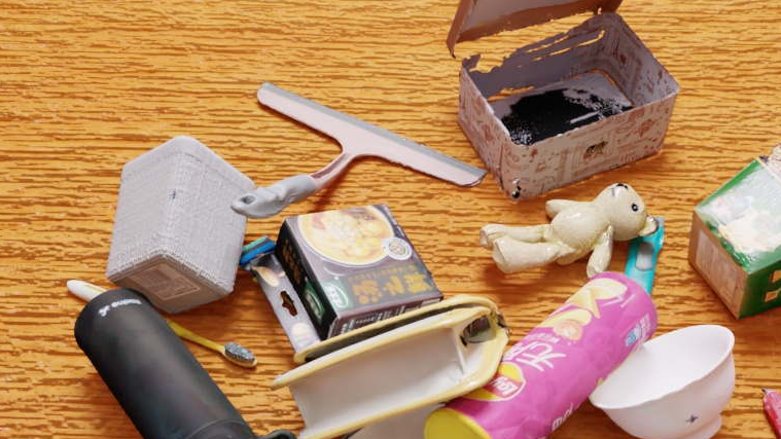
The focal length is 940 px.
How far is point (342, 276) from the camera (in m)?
0.773
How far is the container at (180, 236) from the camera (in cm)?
79.9
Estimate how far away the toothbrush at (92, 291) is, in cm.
80.7
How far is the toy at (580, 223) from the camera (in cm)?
82.8
